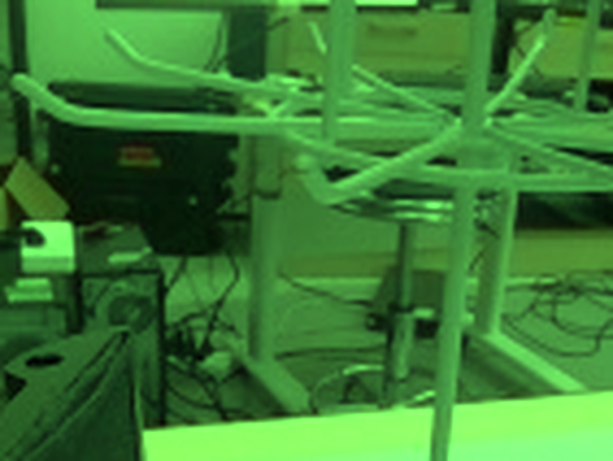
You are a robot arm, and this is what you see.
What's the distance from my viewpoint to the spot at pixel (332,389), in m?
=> 2.03
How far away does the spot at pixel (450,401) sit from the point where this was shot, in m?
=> 0.26
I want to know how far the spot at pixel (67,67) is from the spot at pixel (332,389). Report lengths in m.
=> 1.59
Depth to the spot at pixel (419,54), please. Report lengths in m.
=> 2.67
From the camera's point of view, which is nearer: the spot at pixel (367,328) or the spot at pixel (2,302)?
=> spot at pixel (2,302)
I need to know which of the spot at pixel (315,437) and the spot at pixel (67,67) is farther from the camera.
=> spot at pixel (67,67)
